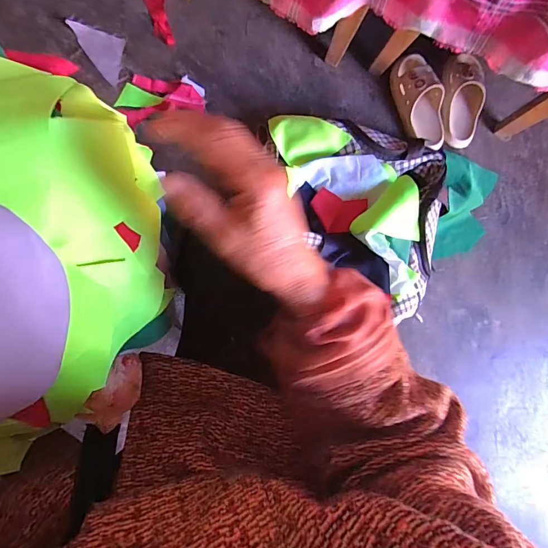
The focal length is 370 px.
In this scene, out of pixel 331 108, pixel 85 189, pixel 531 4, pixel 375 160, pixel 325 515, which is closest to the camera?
pixel 325 515

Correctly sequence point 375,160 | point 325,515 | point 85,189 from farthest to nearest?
point 375,160 → point 85,189 → point 325,515

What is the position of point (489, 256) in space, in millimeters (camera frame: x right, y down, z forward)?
(511, -43, 873)

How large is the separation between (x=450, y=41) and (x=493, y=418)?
79.1 cm

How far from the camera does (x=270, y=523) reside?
8.60 inches

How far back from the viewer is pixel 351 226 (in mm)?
759

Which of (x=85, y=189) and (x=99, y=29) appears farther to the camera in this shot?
(x=99, y=29)

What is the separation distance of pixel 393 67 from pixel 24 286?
87.6 centimetres

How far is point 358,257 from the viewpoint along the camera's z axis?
31.29 inches

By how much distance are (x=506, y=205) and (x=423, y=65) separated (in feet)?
1.26

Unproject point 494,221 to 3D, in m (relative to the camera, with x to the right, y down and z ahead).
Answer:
(0.525, -0.125, 0.877)

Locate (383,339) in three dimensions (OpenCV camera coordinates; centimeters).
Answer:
(8.7, 5.1, 29.6)

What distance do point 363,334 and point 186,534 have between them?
169mm

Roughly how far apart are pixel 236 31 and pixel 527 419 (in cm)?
110.7

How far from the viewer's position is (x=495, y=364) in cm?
87.1

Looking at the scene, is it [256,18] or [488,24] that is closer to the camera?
[488,24]

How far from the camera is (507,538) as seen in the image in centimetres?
19.9

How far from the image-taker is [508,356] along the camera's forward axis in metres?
0.87

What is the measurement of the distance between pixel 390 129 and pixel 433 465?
2.541ft

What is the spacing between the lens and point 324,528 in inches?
7.86

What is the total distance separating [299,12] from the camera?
613 millimetres

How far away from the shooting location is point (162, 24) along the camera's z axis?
0.78m

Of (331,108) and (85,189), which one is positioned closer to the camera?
(85,189)
